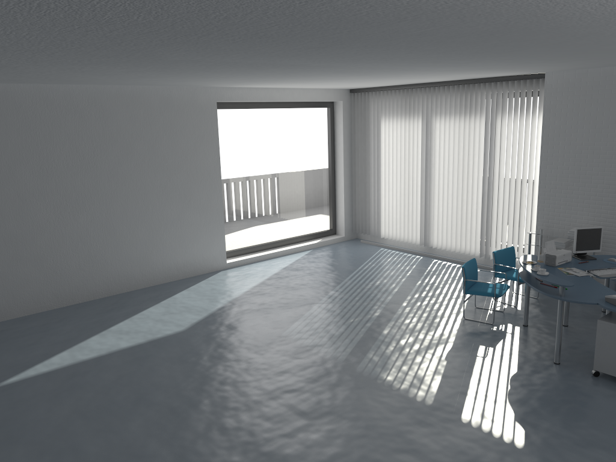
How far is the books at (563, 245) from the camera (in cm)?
790.9
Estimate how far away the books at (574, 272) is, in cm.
631.4
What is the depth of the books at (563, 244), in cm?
790.3
